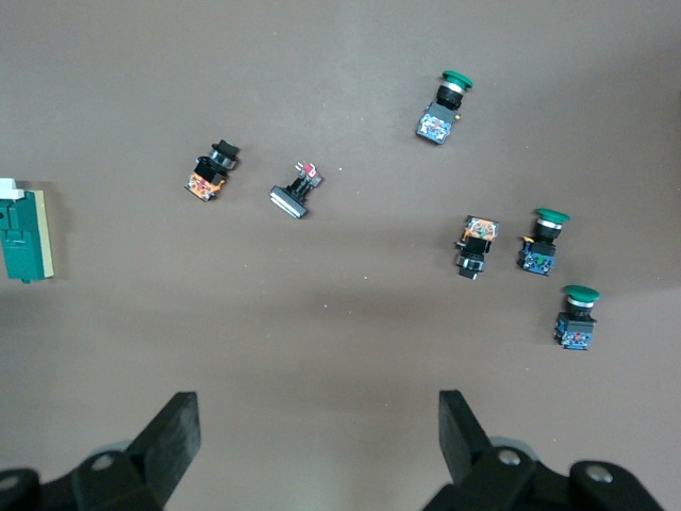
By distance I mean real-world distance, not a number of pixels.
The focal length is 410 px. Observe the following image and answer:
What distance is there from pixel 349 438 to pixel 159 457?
21.15 inches

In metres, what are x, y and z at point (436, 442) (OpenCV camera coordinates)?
(0.137, 0.271, 0.600)

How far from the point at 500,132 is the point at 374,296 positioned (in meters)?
0.262

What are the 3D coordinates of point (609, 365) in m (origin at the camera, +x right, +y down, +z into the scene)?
(0.363, 0.148, 0.557)

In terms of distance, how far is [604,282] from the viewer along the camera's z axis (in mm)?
533

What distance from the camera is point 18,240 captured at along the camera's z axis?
0.541 m

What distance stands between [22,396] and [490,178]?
758 millimetres

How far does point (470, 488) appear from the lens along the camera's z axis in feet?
0.291

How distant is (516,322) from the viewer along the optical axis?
553mm

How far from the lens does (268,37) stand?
1.629ft

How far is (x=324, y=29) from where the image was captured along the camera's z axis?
49.0 cm

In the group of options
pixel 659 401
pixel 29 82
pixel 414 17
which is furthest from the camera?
pixel 659 401

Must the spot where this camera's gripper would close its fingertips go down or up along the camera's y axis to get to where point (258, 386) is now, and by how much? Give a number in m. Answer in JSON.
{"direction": "down", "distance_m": 0.130}

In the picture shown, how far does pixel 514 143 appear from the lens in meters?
0.504

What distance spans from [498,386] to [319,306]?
0.903ft

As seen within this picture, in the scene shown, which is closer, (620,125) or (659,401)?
(620,125)

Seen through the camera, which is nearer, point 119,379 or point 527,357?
point 527,357

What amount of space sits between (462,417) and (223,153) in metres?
0.456

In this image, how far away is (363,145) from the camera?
517mm

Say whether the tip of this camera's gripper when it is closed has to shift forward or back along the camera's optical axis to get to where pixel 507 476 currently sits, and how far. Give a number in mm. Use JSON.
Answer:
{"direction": "back", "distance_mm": 67}

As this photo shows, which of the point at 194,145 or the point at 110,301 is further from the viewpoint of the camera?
the point at 110,301

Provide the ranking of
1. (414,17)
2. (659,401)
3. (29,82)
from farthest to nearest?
(659,401)
(29,82)
(414,17)

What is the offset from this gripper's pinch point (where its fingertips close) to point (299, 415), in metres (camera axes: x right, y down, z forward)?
(-0.054, 0.174, 0.443)

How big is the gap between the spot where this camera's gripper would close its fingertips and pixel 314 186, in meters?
0.394

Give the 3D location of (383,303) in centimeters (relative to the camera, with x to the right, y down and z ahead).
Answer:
(5.4, 6.3, 56.0)

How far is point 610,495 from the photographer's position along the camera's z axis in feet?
0.289

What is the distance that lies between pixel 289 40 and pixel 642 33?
1.340ft
